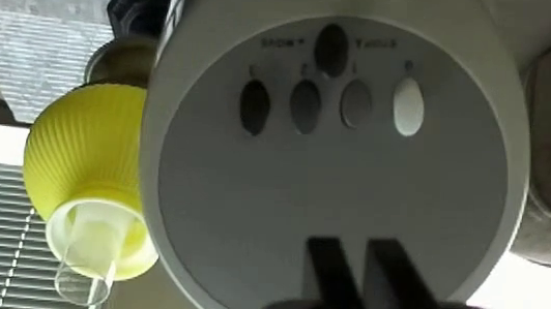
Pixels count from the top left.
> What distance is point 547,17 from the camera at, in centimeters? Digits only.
90.7
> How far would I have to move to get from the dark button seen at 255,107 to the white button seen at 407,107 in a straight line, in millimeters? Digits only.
52
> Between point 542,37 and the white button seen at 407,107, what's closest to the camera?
white button seen at 407,107
